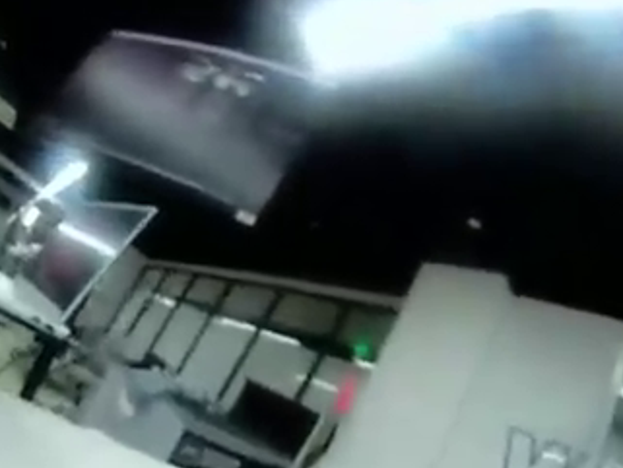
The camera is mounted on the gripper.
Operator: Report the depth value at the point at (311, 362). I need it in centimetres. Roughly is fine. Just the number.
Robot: 401
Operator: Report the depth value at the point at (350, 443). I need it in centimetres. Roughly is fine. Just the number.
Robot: 252
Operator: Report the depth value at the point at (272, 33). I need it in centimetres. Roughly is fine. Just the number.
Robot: 222
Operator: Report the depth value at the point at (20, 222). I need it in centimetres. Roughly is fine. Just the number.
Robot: 433
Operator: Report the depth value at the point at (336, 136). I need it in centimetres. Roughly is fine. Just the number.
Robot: 285
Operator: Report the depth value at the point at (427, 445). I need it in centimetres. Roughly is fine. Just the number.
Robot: 228
